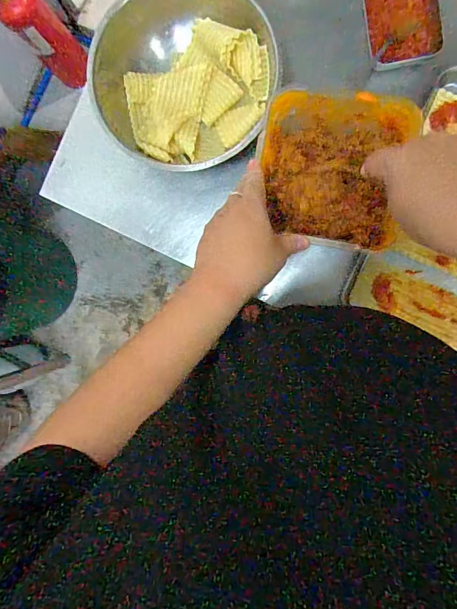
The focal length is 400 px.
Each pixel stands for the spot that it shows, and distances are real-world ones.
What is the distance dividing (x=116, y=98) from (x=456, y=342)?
63.0cm

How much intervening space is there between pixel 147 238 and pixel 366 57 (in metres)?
0.427

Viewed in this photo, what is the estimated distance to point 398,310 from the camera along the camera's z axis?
60.7 cm

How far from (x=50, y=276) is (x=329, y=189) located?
111.0cm

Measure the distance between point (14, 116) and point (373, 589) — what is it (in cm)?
141.3

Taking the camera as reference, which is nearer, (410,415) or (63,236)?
(410,415)

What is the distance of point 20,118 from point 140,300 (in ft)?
2.251

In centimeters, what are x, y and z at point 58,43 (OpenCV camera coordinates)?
(-46.3, -71.2, 108.5)

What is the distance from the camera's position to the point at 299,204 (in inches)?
18.62

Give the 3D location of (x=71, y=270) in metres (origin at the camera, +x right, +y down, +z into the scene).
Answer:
(-0.518, -0.112, 1.340)

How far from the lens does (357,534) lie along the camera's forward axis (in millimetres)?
331

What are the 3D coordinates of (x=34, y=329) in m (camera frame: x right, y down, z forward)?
(-0.615, 0.076, 1.303)

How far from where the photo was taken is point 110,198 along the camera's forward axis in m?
0.650

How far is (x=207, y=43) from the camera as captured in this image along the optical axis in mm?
582

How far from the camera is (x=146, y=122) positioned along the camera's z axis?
0.609 m

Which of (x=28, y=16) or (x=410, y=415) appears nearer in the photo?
(x=410, y=415)

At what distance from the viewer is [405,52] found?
1.819 feet

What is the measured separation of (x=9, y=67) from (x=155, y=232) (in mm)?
896

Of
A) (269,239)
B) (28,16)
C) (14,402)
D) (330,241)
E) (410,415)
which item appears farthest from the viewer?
(14,402)

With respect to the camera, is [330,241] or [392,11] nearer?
[330,241]

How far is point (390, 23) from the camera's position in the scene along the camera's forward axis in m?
0.549

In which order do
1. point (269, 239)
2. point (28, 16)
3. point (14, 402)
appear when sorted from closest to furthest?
1. point (269, 239)
2. point (28, 16)
3. point (14, 402)

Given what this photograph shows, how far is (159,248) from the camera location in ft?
2.170
